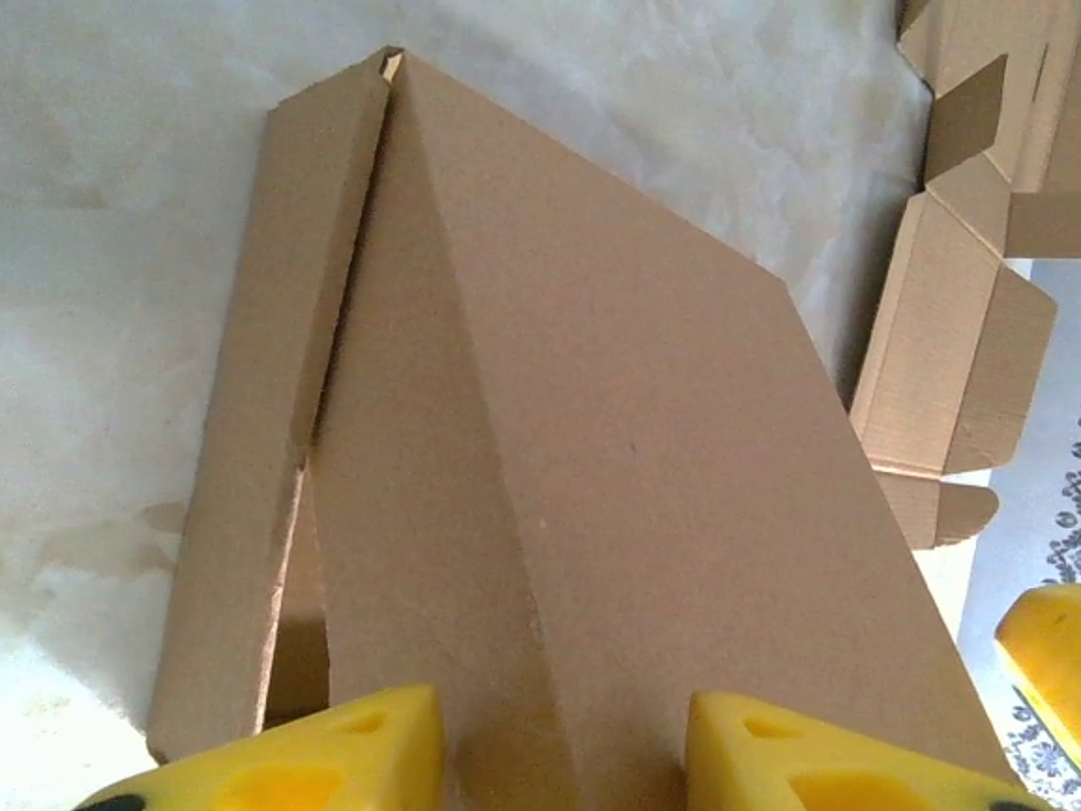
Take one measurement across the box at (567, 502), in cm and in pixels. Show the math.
True span ~ 17.6 cm
Edges: (207, 430), (919, 574)
Span in the image = sqrt((919 - 207)**2 + (574 - 430)**2) = 726 px
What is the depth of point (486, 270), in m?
0.120
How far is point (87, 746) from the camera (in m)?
0.167
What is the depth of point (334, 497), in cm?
12.9
